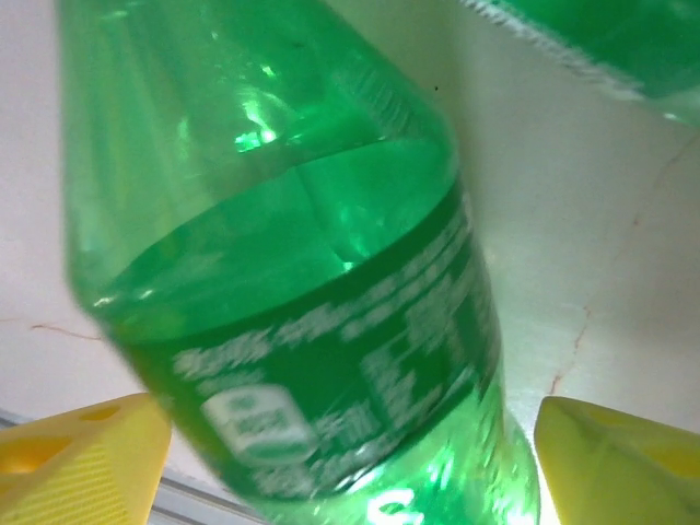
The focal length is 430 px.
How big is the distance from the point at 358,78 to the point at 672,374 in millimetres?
106

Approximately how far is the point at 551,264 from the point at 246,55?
0.08 m

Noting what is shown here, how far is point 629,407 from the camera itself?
116mm

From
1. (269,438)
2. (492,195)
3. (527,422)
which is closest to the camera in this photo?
(269,438)

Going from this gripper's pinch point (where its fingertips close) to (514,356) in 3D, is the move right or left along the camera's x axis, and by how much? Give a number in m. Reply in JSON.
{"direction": "right", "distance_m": 0.043}

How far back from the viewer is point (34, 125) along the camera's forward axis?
10.5 cm

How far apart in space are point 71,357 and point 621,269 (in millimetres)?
175

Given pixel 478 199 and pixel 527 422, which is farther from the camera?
pixel 527 422

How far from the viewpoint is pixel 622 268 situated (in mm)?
96

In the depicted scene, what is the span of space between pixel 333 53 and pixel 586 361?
0.318 feet

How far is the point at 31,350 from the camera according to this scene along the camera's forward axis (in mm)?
157

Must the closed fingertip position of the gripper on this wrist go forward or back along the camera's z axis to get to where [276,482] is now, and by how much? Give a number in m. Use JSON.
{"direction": "back", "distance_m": 0.021}

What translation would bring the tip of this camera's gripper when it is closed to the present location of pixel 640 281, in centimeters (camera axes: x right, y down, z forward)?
(6.5, -2.9, 0.3)

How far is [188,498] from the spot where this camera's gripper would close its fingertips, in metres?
0.14

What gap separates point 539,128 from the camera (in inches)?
3.30

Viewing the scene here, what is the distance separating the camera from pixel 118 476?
75 millimetres

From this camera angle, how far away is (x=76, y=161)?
10.9 cm

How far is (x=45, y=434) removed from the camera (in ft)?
0.23

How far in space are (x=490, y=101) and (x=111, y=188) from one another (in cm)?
9.3

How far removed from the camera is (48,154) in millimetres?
109

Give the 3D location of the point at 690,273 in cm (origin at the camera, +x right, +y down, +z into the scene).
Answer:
(7.5, 0.3, 9.3)

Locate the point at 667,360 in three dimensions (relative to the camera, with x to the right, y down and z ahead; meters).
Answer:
(0.080, 0.024, 0.106)

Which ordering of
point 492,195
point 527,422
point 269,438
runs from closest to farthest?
point 269,438 < point 492,195 < point 527,422

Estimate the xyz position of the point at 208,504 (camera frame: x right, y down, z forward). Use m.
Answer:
(-0.062, 0.108, 0.191)

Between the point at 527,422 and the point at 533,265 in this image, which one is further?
the point at 527,422

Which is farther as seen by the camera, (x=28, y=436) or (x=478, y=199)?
(x=478, y=199)

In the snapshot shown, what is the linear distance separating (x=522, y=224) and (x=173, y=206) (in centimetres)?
8.3
